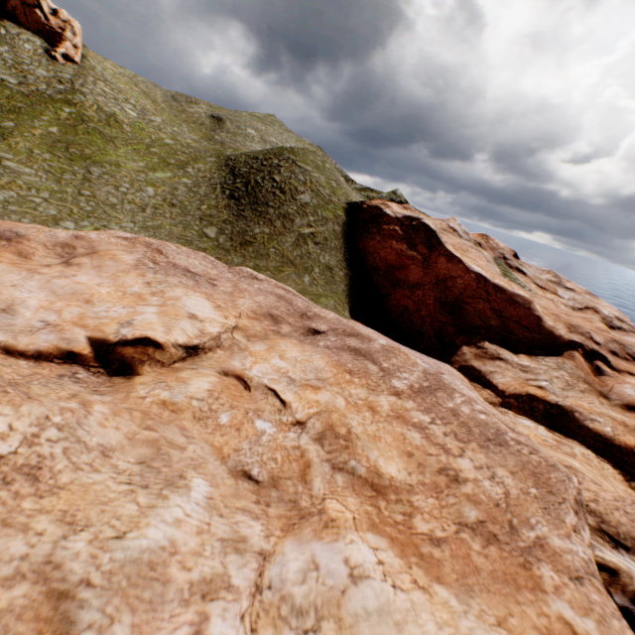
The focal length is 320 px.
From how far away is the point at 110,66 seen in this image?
171ft

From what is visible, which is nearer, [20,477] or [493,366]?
[20,477]

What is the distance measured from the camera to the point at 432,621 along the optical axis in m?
8.64

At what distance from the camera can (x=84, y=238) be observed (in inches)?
842

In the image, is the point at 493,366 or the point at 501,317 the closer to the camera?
the point at 493,366

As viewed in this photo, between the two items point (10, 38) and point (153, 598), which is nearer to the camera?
point (153, 598)

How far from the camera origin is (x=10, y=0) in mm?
40938

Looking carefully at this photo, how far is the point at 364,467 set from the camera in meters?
12.5

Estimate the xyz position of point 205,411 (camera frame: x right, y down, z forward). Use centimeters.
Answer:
(-474, 398, 1347)

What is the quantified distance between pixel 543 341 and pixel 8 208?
42695mm

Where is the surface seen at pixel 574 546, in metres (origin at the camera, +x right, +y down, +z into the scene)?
(8.71, 7.74, 10.74)

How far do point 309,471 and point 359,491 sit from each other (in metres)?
1.99

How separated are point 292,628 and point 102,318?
14252mm

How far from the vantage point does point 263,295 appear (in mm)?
22094

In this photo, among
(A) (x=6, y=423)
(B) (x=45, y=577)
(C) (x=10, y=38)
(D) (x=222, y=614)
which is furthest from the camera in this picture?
(C) (x=10, y=38)

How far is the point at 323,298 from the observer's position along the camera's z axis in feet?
92.8

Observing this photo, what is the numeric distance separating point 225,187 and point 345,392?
2683 centimetres

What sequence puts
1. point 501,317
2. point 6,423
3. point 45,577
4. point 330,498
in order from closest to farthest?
point 45,577 → point 6,423 → point 330,498 → point 501,317

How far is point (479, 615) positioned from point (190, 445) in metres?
10.4

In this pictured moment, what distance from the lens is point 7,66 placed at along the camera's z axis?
36438 millimetres

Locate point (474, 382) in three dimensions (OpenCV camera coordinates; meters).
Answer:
(12.34, 5.10, 24.92)

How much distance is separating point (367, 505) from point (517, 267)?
137ft

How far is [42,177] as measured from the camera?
25.7 meters
